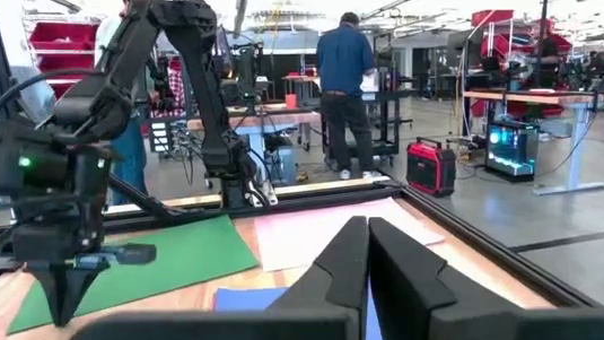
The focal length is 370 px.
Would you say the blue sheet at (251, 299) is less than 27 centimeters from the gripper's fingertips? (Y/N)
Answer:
N
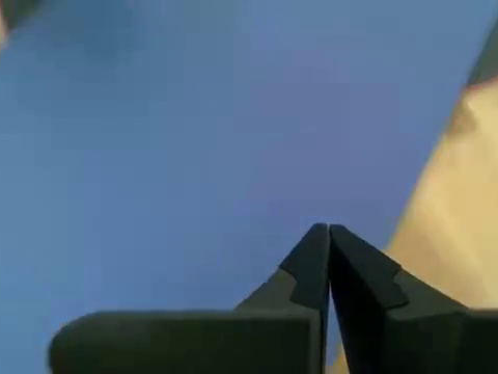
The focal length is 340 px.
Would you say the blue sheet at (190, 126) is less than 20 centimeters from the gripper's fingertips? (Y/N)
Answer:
Y
